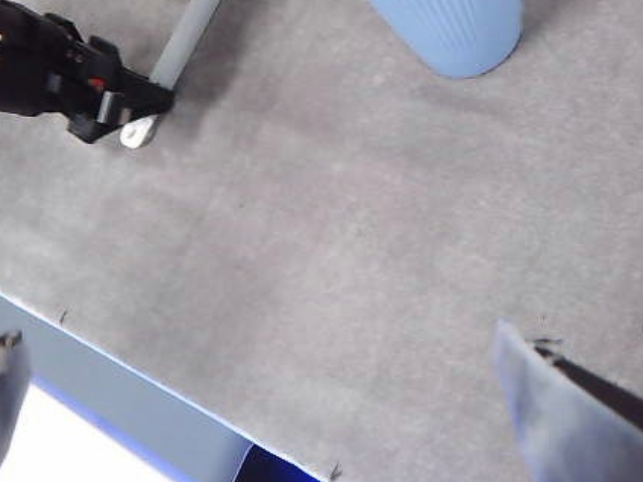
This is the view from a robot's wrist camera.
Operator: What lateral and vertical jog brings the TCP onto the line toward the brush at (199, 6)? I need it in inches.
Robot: 1.9 in left; 1.4 in up
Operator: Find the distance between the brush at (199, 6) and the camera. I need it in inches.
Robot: Roughly 19.0 in
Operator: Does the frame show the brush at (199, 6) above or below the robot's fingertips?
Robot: Above
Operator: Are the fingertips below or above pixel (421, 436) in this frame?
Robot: Above
